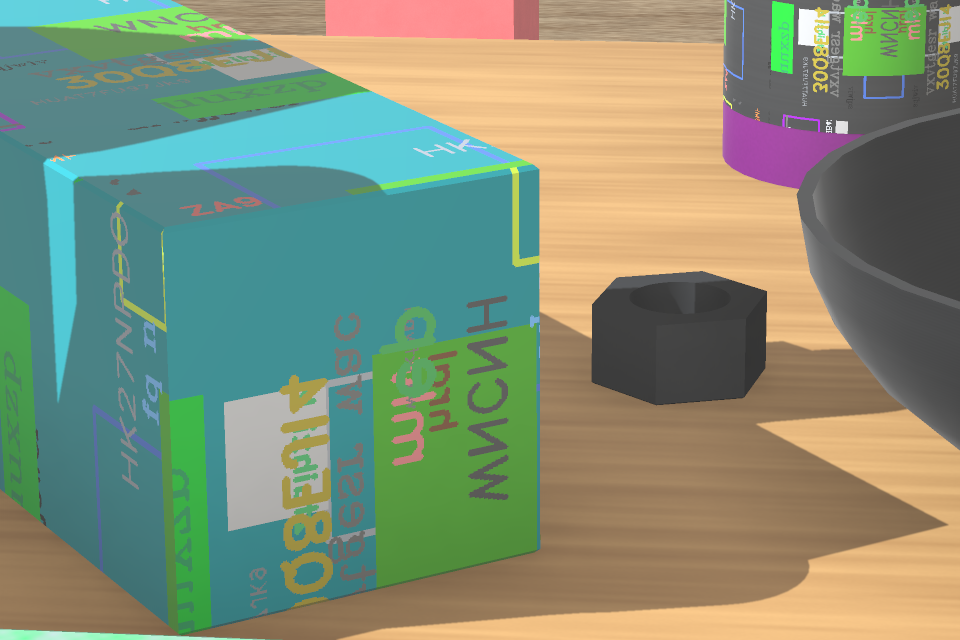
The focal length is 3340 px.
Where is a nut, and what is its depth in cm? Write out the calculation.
Position in the image: (679, 337)
Endpoints: (592, 338), (765, 338)
Span in pixels = 765 - 592 = 173 px
Actual span ≈ 3.6 cm
Depth = focal length × actual span / span in pixels = 3340 × 3.6 / 173 = 69.5 cm
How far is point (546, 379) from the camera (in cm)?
68.6
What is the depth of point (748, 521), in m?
0.612
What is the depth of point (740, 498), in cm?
62.3
